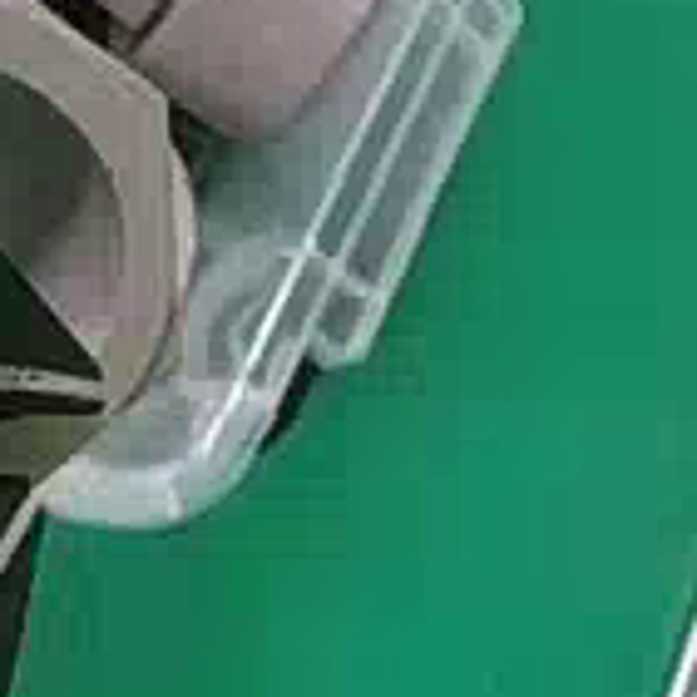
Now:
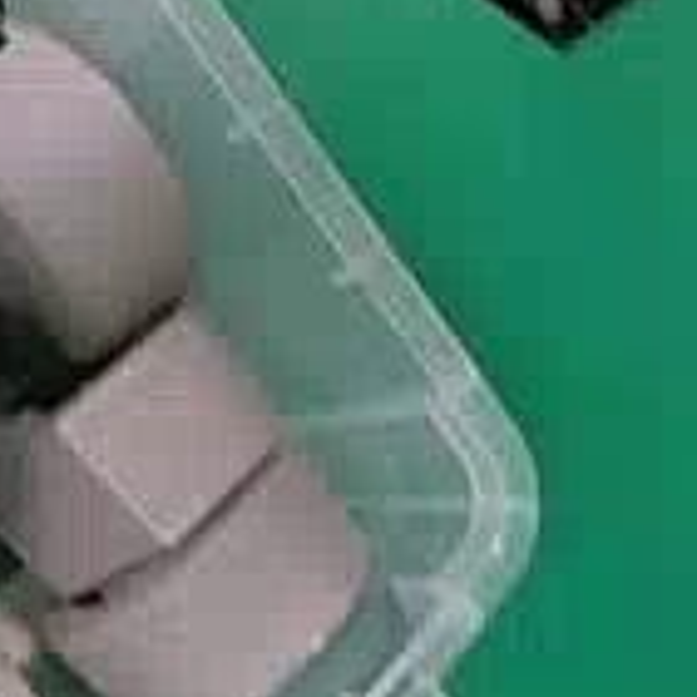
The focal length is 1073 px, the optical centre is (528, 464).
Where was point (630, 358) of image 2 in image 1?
out of view
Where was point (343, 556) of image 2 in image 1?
out of view
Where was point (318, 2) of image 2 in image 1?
out of view
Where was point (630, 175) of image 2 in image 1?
out of view
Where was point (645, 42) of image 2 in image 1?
out of view
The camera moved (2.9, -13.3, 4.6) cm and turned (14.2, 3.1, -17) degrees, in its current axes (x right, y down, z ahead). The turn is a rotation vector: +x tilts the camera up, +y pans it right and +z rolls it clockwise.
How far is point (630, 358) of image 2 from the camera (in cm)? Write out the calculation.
Same point in image 1: out of view, so can't triangulate
Estimated depth ≈ 55.7 cm
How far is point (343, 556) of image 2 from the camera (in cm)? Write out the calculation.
Same point in image 1: out of view, so can't triangulate
Estimated depth ≈ 34.4 cm
